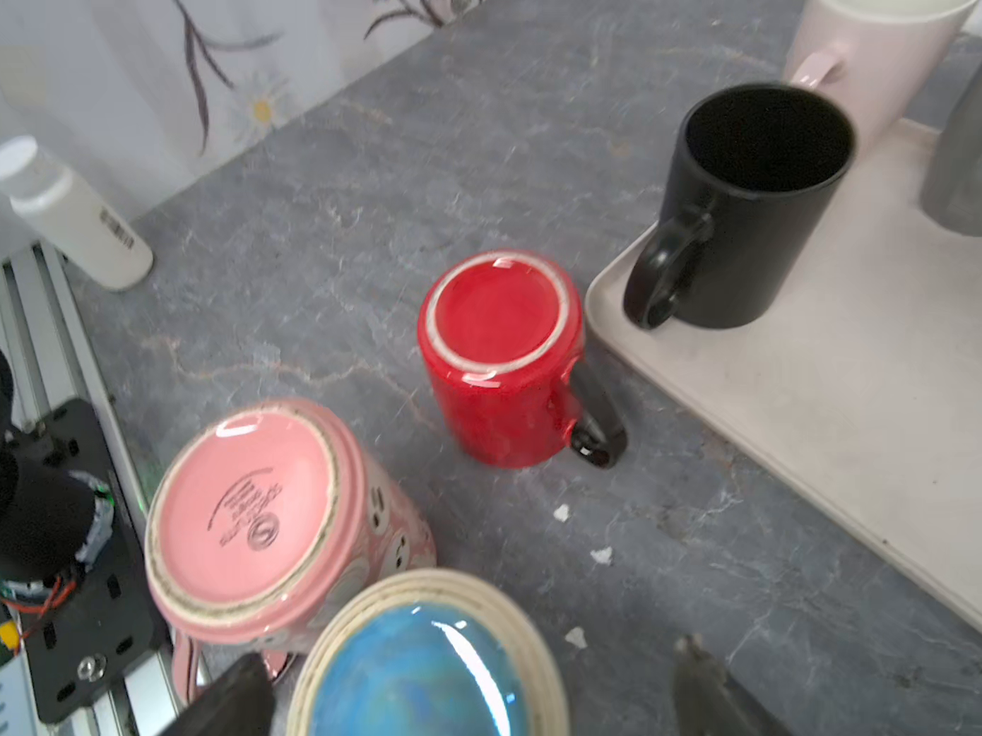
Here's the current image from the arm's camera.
**Question:** If you stood where the camera is, facing the same way, which way, right or left, would you turn your head to look straight at the pink mug at x=280, y=522?
**Answer:** left

**Question:** A person facing toward the camera: which side of the red mug at x=521, y=395 is the pink mug at x=280, y=522 on for them, right or left?
**Answer:** right

**Question:** If the camera focused exactly on the red mug at x=521, y=395, would the blue-glazed mug at x=427, y=716 be blurred because it lies behind the focus or in front of the focus?
**Answer:** in front of the focus

**Question:** Which would a lidar pulse from the camera bounce back from later: the red mug at x=521, y=395 or the blue-glazed mug at x=427, y=716?
**Answer:** the red mug

